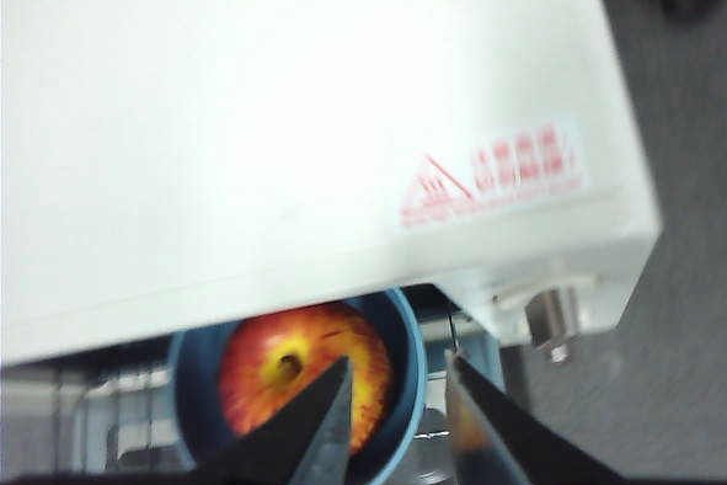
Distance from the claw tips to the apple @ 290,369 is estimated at 10.5cm.
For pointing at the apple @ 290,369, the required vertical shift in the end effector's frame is down.
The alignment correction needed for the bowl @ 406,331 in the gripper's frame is 0.2cm right and 4.3cm down.
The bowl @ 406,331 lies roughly 10.7cm from the fingertips.
